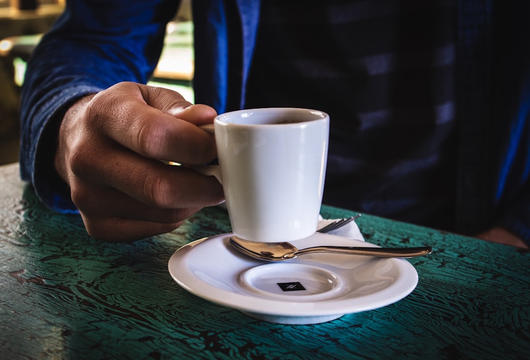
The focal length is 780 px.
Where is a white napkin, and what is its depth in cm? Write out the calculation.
Location: (343, 229)
Edges: (318, 221), (363, 237)
Size in the image = sqrt((363 - 318)^2 + (237 - 221)^2) = 48 px
Physical size ≈ 2.9 cm
Depth = focal length * physical size / size in the image = 780 * 2.9 / 48 = 47.1 cm
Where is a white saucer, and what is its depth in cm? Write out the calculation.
Location: (306, 271)
Edges: (170, 273), (414, 286)
Size in the image = sqrt((414 - 170)^2 + (286 - 273)^2) = 244 px
Physical size ≈ 12.5 cm
Depth = focal length * physical size / size in the image = 780 * 12.5 / 244 = 40.0 cm
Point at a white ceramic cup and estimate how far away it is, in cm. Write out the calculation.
Location: (271, 170)
Edges: (269, 108), (274, 241)
Size in the image = sqrt((274 - 269)^2 + (241 - 108)^2) = 133 px
Physical size ≈ 6.8 cm
Depth = focal length * physical size / size in the image = 780 * 6.8 / 133 = 39.9 cm
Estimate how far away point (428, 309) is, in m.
0.396
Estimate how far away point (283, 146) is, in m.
0.381
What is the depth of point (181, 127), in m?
0.404
